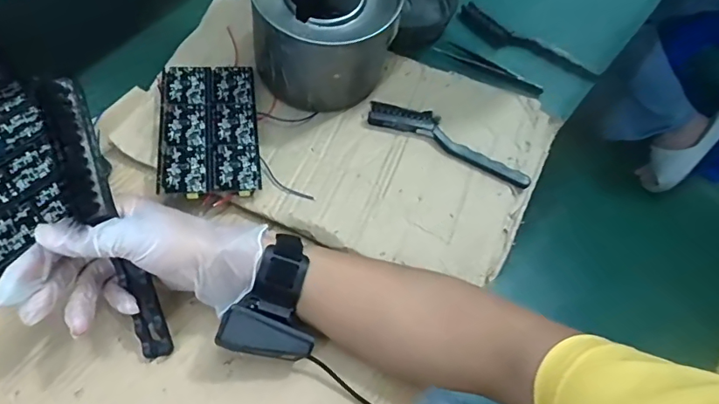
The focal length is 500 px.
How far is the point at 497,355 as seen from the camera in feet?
1.225

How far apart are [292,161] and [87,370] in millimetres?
251

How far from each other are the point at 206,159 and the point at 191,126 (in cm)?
4.2

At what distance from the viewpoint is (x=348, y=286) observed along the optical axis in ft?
1.227

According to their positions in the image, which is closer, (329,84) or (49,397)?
(49,397)

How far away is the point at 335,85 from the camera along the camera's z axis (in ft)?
1.567

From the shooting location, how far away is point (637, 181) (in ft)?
5.038

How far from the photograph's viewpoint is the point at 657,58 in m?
1.353

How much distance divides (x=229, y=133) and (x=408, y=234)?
195 mm

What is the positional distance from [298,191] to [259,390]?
17.7 centimetres

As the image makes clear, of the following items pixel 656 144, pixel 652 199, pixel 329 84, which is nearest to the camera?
pixel 329 84

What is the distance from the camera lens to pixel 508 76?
0.566 metres

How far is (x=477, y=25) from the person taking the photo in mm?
598

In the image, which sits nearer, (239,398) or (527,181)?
(239,398)

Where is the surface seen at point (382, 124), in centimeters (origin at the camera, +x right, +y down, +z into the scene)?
(2.3, -8.1, 51.8)

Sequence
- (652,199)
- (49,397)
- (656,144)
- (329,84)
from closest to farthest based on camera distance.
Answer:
(49,397) → (329,84) → (656,144) → (652,199)

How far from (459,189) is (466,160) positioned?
0.114ft

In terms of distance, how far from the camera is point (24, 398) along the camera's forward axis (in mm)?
368

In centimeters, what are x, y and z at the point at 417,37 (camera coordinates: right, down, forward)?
(6.5, -18.7, 57.1)

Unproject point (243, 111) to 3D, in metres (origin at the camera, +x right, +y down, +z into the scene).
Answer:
(-0.116, -0.090, 0.487)

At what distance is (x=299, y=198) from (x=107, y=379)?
0.716ft

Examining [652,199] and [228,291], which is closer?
[228,291]

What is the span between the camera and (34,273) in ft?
1.077
